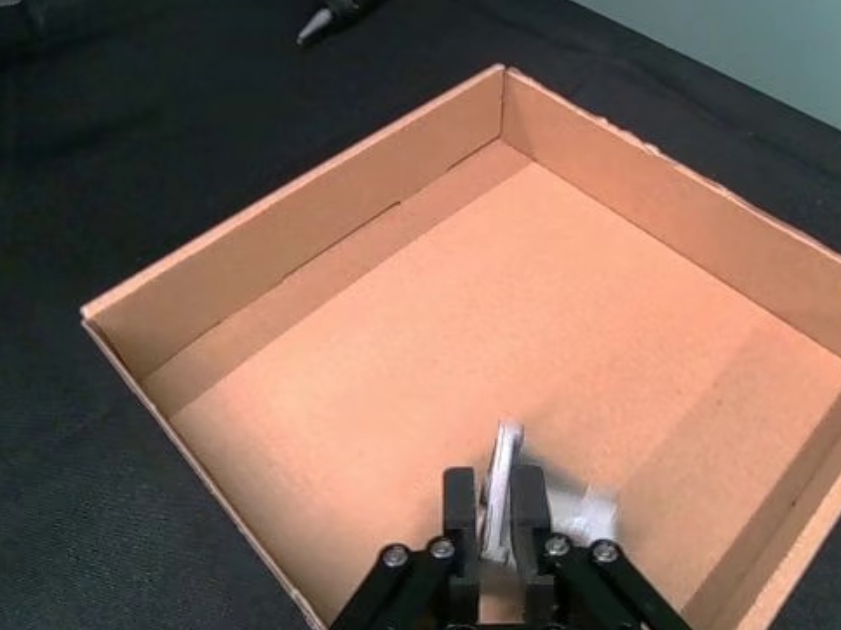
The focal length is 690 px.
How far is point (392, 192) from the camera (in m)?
0.296
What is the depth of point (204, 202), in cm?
30.6
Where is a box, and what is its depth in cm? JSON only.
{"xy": [498, 260], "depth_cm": 28.3}
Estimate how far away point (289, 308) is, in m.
0.265
